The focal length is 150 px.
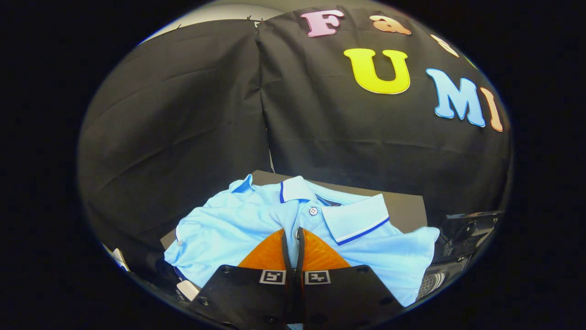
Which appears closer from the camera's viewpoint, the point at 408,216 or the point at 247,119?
the point at 408,216

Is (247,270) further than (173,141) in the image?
No

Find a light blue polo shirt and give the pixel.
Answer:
(238, 229)

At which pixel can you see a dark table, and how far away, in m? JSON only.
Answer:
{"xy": [405, 208], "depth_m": 0.196}

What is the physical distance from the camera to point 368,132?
2.129 feet

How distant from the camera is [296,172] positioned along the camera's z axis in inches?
35.23

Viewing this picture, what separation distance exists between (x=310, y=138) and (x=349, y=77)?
1.390ft

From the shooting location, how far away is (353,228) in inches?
5.96

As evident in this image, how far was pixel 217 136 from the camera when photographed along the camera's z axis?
0.608 meters

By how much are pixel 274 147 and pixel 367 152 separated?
50.8cm

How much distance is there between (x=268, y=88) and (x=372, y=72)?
53.8 centimetres

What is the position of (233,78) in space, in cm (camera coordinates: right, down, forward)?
(-31.0, -51.9, 54.8)

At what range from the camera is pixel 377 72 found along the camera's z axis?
0.474m

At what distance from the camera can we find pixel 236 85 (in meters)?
0.572

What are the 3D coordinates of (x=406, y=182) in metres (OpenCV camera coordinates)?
(0.582, 0.069, 0.644)

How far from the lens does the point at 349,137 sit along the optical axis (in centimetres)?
70.5

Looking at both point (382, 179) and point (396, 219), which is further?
point (382, 179)

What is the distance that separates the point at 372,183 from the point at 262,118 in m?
0.721

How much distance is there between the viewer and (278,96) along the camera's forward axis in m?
0.673
